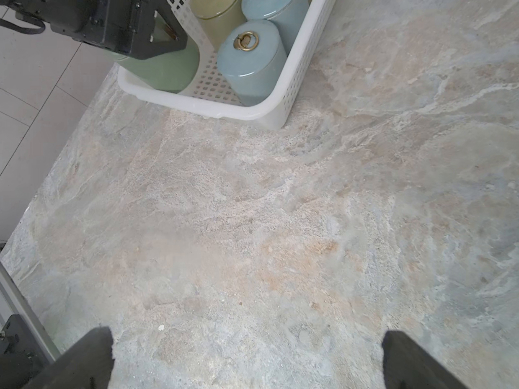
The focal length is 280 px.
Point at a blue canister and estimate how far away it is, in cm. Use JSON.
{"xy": [250, 51], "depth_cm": 33.1}
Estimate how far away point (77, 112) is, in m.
0.670
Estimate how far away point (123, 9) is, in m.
0.279
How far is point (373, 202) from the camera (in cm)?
31.5
